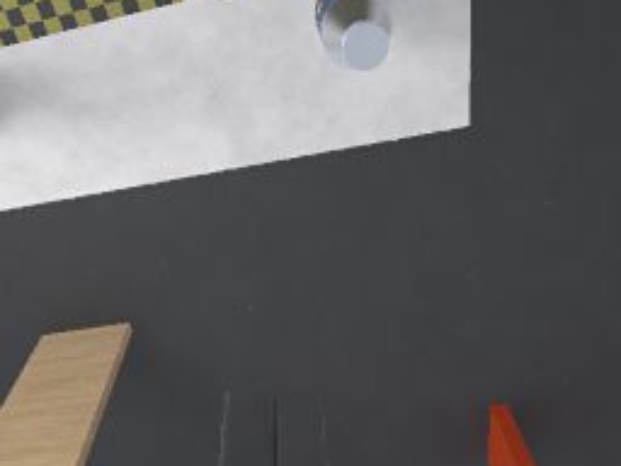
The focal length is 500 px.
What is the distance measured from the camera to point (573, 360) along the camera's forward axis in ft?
6.081

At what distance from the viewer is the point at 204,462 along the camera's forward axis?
2.085 meters

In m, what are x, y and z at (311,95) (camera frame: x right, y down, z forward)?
(-0.001, -0.138, 0.514)

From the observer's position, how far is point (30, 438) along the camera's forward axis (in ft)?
4.270

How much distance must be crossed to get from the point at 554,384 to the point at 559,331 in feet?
0.880

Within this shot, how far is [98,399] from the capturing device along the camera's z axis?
1386 millimetres

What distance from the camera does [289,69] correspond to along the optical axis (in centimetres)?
49.9

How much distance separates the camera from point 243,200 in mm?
1445

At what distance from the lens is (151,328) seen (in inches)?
66.27

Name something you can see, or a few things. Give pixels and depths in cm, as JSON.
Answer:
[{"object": "bottle", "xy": [348, 13], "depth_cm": 35.6}]

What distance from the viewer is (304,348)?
176.4cm

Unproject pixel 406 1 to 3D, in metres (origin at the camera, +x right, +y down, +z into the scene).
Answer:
(0.085, -0.212, 0.474)
